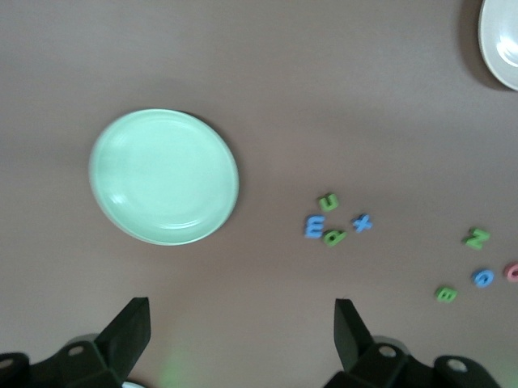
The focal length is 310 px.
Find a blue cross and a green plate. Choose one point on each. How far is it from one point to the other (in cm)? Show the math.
Blue cross: at (362, 222), depth: about 49.7 cm
Green plate: at (164, 179), depth: about 45.9 cm
Offset in the image plane: about 30.8 cm
Depth offset = 49.7 - 45.9 = 3.8 cm
Total distance = sqrt(offset in the image plane^2 + depth offset^2) = sqrt(30.8^2 + 3.8^2) = 31.0 cm
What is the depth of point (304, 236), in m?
0.509
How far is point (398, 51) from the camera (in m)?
0.412
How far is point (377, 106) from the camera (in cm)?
43.8
